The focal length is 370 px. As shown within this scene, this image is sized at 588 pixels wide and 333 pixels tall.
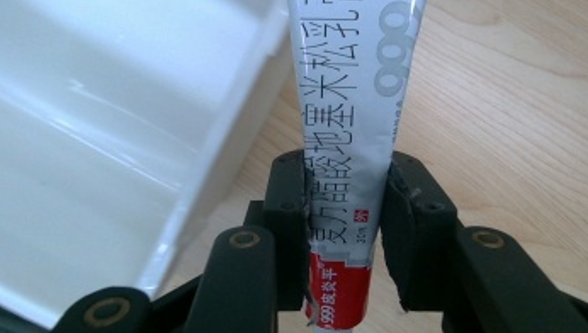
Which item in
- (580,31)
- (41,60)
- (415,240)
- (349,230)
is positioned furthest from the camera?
(41,60)

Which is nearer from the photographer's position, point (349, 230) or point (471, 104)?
point (349, 230)

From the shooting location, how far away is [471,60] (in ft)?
0.73

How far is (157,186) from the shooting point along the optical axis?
0.26 m

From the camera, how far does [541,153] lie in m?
0.23

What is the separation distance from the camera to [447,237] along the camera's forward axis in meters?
0.07

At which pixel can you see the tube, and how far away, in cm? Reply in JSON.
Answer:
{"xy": [354, 92], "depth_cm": 8.2}

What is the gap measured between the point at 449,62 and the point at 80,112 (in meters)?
0.24

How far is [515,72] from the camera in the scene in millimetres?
220

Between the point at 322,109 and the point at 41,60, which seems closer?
the point at 322,109

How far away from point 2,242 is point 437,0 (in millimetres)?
343

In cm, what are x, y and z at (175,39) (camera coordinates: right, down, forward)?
(-7.5, -8.1, 23.9)

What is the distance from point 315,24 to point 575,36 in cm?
22.0

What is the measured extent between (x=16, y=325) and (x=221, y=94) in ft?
0.79

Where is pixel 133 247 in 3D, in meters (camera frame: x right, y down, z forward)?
(-0.115, 0.058, 0.271)

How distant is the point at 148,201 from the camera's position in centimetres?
26.3

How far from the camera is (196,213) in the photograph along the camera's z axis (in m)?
0.26

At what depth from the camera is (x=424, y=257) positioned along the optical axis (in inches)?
3.02
